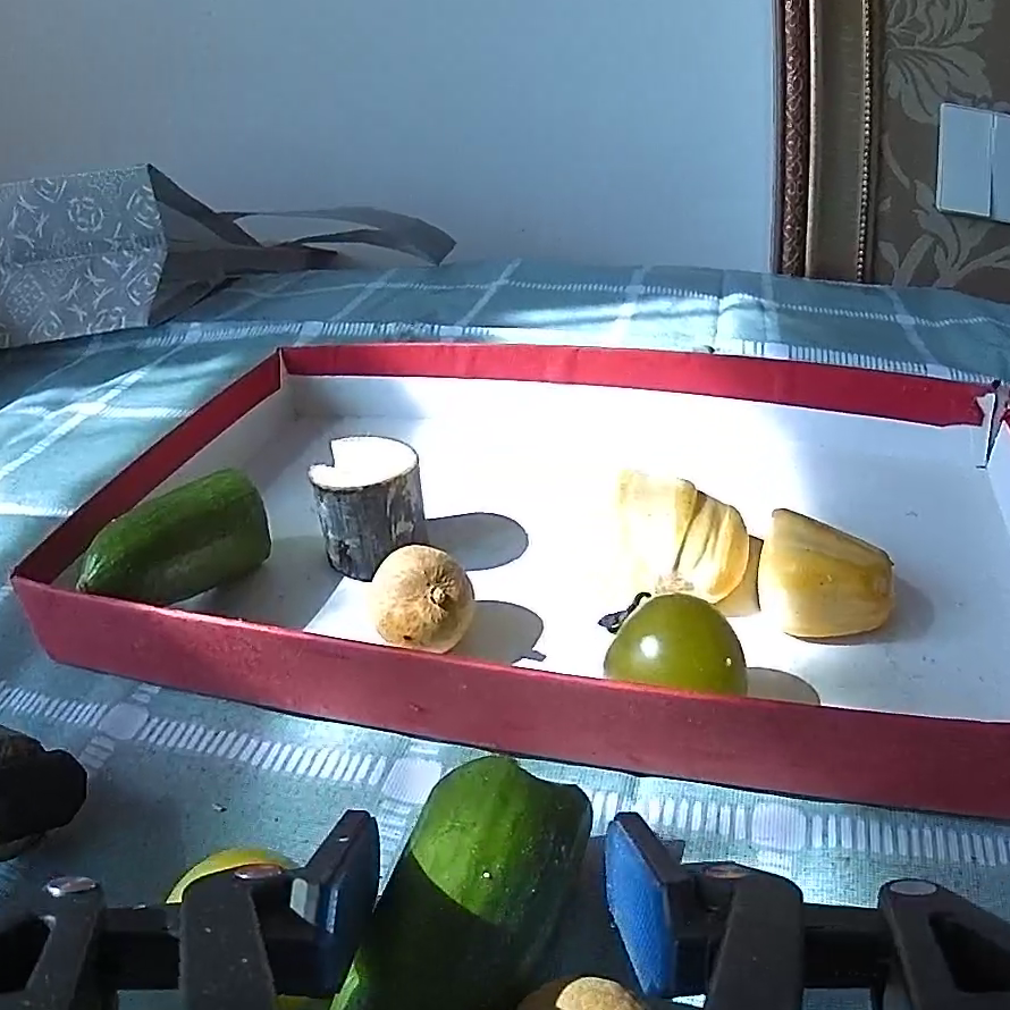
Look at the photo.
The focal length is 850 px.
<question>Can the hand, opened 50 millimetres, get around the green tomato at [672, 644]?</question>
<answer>Yep.</answer>
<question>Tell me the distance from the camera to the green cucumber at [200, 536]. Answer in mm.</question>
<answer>Around 241 millimetres.</answer>
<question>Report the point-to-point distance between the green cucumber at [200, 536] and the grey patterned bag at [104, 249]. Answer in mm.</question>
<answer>Around 400 millimetres.</answer>
